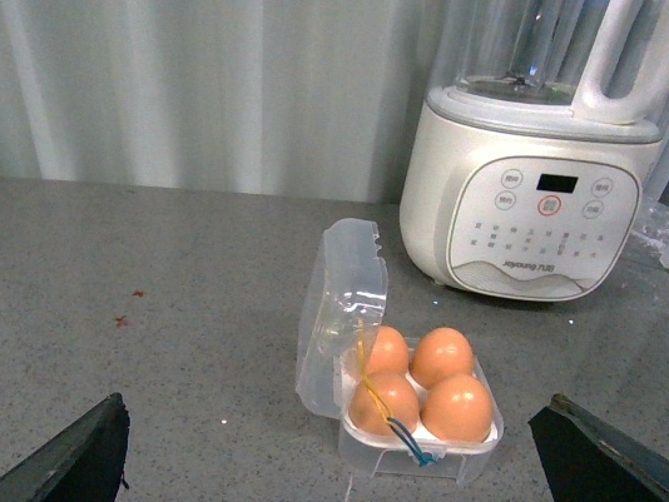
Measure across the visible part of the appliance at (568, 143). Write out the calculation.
True size ≈ 19.6 cm
Endpoints: (424, 107), (652, 164)
Size in pixels = √((652 - 424)² + (164 - 107)²) = 235 px
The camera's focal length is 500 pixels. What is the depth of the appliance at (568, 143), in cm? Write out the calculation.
Depth = focal length × true size / size in pixels = 500 × 19.6 / 235 = 41.7 cm
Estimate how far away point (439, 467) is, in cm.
30.2
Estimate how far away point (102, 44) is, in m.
0.627
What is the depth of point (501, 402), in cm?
37.9
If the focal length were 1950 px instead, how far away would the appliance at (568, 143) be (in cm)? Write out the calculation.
Depth = focal length × true size / size in pixels = 1950 × 19.6 / 235 = 162.6 cm
